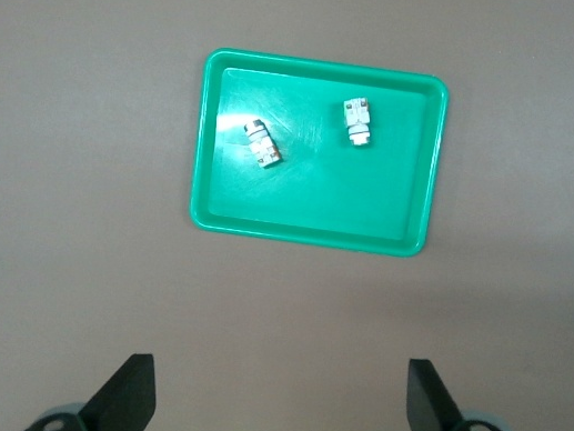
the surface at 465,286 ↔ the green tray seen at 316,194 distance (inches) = 10
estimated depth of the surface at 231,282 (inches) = 26
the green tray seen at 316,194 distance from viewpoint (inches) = 25
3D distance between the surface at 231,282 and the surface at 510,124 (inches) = 18
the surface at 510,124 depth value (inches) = 24
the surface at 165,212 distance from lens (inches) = 25
